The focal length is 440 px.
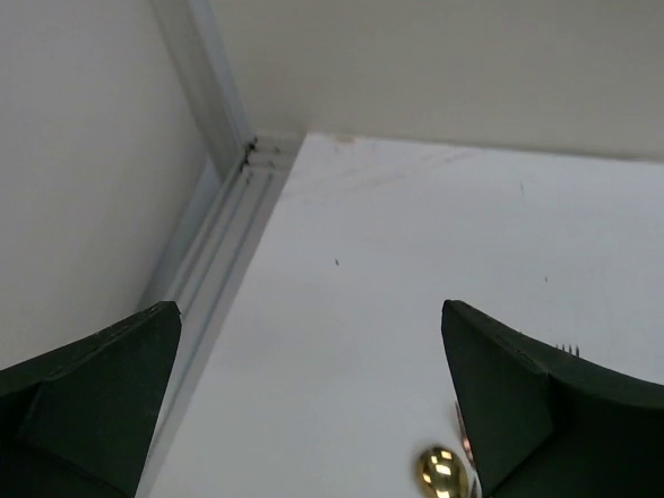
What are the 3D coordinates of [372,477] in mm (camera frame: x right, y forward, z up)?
(34, 364, -191)

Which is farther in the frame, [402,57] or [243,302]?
[402,57]

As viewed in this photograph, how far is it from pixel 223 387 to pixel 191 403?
0.033 m

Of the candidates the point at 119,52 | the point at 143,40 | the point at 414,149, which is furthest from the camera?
the point at 414,149

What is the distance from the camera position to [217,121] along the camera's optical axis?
2.131 ft

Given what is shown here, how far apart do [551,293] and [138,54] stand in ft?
1.667

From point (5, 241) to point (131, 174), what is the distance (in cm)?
17.3

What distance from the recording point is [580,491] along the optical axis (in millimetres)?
71

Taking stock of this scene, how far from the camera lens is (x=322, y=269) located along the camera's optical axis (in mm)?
499

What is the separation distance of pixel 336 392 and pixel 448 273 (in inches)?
6.89

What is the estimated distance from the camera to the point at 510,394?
95 mm

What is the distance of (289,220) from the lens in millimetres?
549

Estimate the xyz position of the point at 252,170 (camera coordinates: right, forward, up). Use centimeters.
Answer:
(-11.4, 63.7, 11.2)

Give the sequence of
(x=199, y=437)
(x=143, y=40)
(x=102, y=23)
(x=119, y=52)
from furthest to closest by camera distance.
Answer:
(x=143, y=40) → (x=119, y=52) → (x=102, y=23) → (x=199, y=437)

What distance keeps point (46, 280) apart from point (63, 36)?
0.717ft

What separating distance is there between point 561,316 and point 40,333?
500 mm

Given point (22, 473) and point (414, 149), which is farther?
point (414, 149)

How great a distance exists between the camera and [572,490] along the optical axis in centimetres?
7.2

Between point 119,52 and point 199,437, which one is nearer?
point 199,437

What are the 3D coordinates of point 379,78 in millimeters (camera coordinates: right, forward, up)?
(58, 550, 209)

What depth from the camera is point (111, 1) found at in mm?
437

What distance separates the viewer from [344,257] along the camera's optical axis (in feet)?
1.659

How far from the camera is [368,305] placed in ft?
1.524
